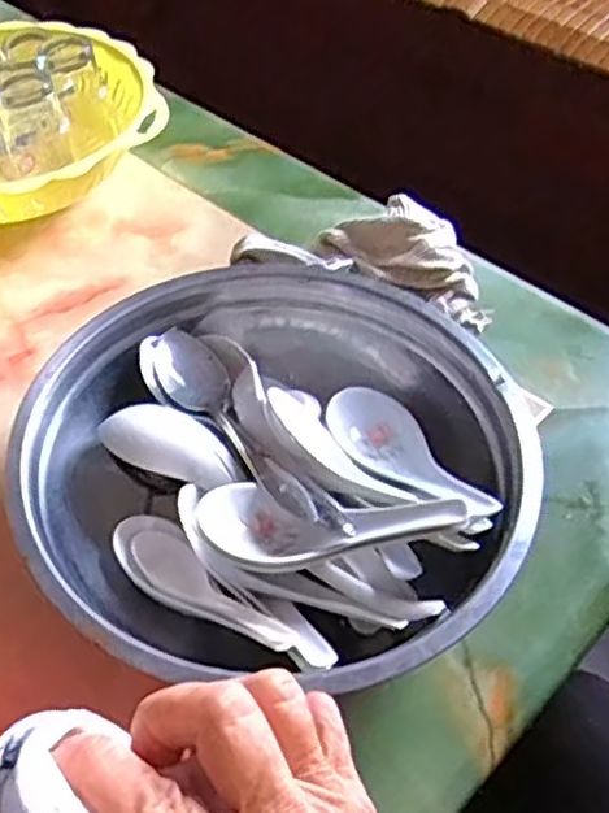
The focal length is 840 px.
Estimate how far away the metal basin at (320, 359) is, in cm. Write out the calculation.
Opposite edges: (6, 477), (544, 477)
Physical size ≈ 29.0 cm
Size in the image = 544 − 6 = 538 px
Distance from the camera = focal length × physical size ÷ size in the image = 840 × 29.0 ÷ 538 = 45.3 cm
